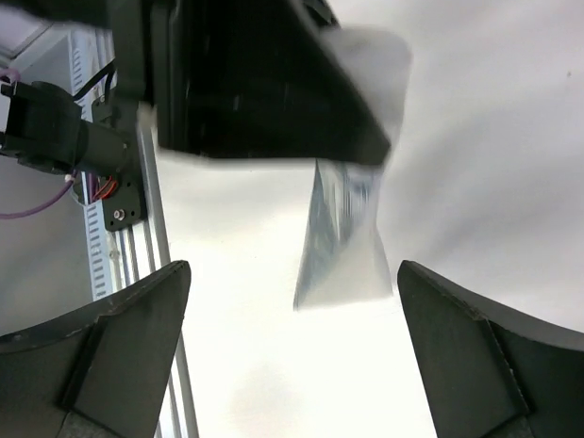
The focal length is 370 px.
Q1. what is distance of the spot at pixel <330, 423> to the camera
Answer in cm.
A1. ~33.3 cm

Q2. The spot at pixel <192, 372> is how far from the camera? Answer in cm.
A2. ~40.9 cm

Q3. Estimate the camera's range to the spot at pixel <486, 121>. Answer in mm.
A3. ~304 mm

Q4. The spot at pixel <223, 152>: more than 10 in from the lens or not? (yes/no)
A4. No

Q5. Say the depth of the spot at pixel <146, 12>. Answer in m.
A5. ~0.107 m

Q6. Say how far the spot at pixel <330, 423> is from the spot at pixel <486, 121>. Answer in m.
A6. ~0.299 m

